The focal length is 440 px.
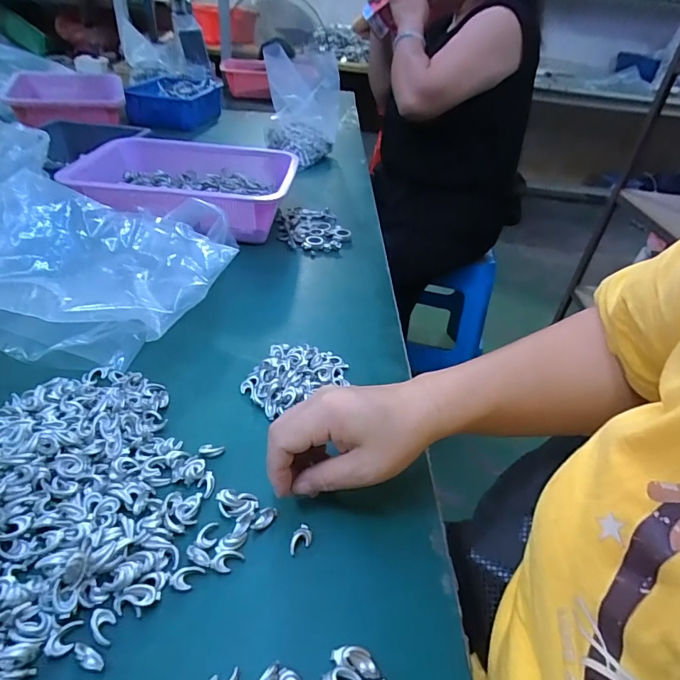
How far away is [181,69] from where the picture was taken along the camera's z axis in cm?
134.6

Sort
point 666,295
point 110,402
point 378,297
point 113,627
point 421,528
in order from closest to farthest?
point 666,295, point 113,627, point 421,528, point 110,402, point 378,297

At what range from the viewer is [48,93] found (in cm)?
111.0

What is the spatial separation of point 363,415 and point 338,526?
0.090 metres

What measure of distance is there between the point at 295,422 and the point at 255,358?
6.96 inches

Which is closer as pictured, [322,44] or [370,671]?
[370,671]

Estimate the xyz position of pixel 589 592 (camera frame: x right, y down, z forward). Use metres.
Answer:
(0.098, 0.099, 0.173)

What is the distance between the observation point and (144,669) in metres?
0.237

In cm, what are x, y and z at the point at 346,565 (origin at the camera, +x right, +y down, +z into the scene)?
(0.4, 14.9, 29.1)

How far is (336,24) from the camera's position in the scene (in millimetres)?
2165

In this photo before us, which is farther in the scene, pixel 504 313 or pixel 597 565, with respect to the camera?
pixel 504 313

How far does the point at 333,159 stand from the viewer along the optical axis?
37.55 inches

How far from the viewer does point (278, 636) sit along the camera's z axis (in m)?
0.254

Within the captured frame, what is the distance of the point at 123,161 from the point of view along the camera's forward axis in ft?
2.346

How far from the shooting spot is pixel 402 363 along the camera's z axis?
1.488 ft

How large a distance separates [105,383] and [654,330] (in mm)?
421

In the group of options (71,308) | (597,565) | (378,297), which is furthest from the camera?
(378,297)

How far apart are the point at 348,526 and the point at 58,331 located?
338 mm

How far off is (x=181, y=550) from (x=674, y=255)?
33.9cm

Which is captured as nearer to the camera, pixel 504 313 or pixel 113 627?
pixel 113 627

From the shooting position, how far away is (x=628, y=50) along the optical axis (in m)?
1.919

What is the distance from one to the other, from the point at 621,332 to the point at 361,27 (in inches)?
76.23

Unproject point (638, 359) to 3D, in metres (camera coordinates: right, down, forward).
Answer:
(0.189, 0.012, 0.278)
